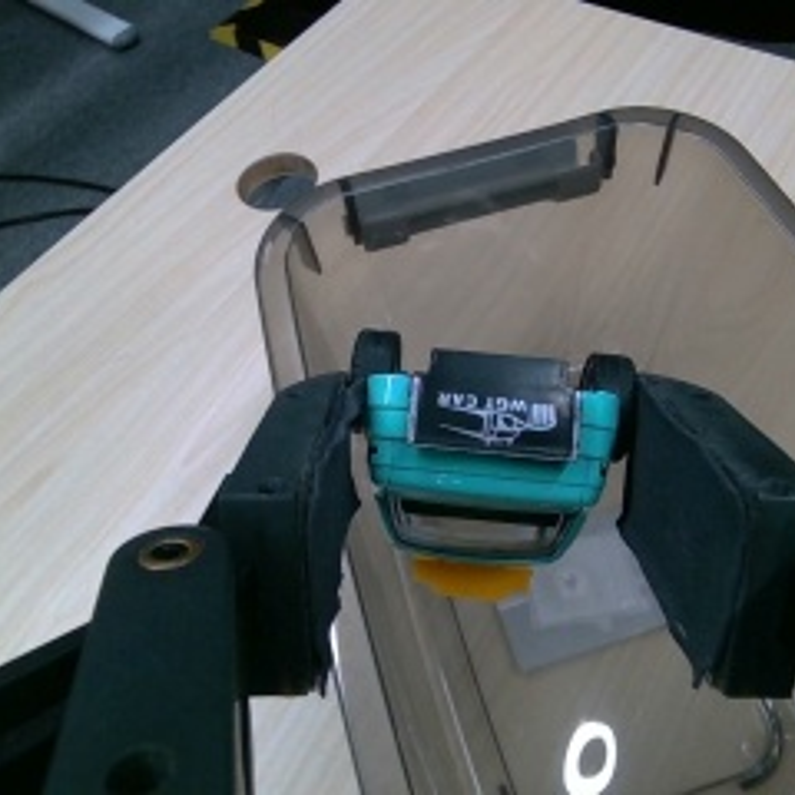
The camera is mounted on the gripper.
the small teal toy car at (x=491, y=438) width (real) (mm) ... 35
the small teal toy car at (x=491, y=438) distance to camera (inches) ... 3.9
